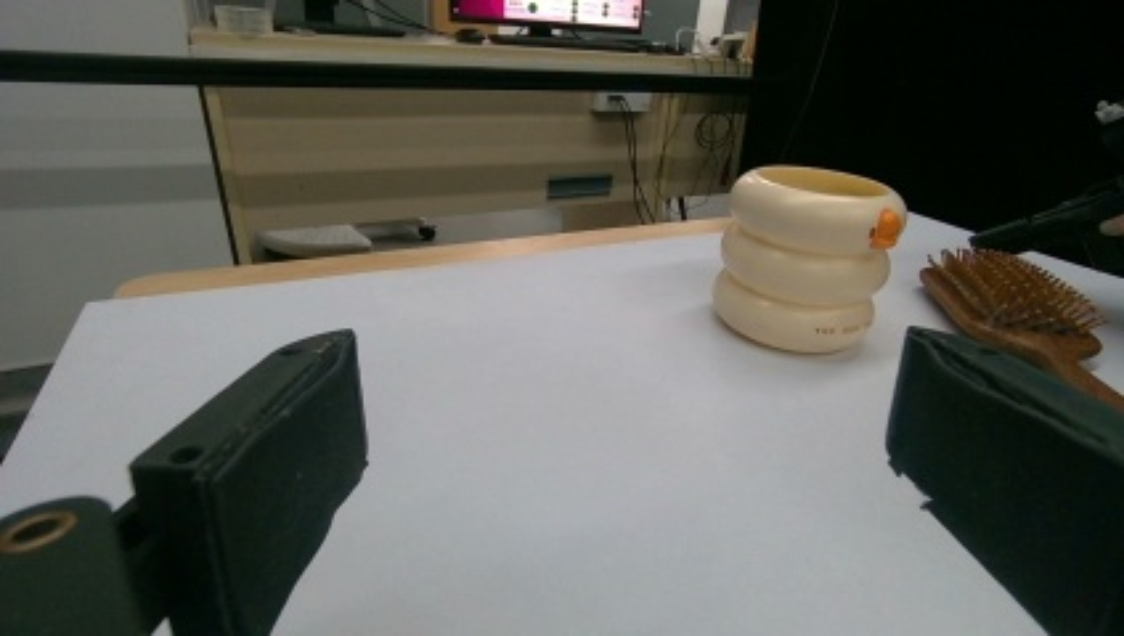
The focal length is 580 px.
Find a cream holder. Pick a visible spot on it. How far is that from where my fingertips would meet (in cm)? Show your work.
Where the fingertips would meet: at (611, 356), depth ≈ 11.4 cm
Cream holder: at (817, 229), depth ≈ 32.0 cm
Forward = object depth - fingertip depth = 32.0 - 11.4 = 20.6 cm
Right of the fingertips ≈ 13.3 cm
Down from the fingertips ≈ -5.7 cm
Distance = sqrt(forward^2 + right^2 + down^2) = sqrt(20.6^2 + 13.3^2 + (-5.7)^2) = 25.2 cm
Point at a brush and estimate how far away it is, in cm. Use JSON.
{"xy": [1008, 303], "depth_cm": 38.2}
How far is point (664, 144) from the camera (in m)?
1.70
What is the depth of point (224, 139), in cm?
122.6
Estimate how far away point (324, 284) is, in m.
0.41
